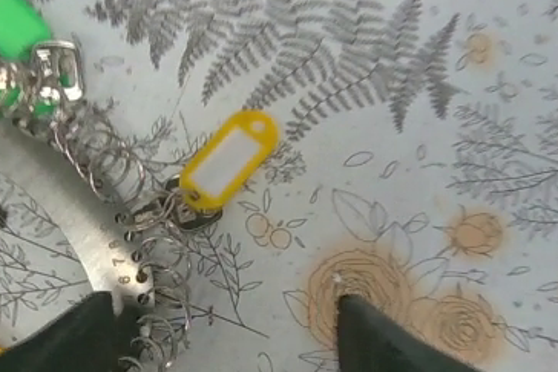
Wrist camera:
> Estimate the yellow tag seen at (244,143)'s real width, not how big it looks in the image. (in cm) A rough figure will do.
2 centimeters.
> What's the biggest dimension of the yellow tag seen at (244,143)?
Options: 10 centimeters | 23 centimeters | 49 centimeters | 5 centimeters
5 centimeters
